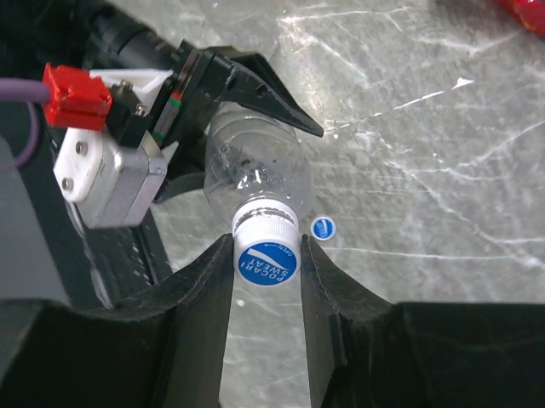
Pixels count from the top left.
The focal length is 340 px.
width of the cap at pixel 266,224? Answer: About 1.1 inches
Not the length, the width: how wide is the bottle at pixel 258,182? Answer: About 2.3 inches
Measure the cap at pixel 266,224 for me, longest side. Answer: About 1.5 inches
